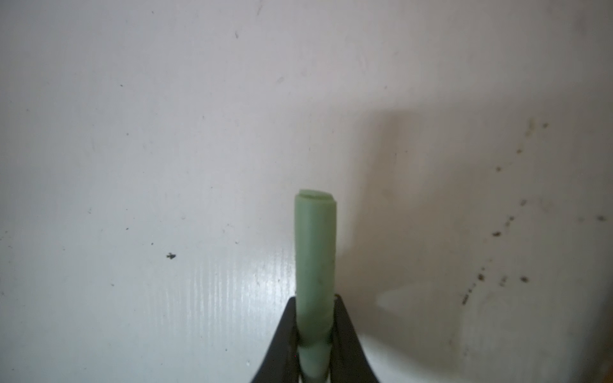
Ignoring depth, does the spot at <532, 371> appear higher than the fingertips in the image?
No.
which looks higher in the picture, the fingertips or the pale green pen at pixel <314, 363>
The fingertips.
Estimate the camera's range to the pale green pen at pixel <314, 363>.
Roughly 74 millimeters.
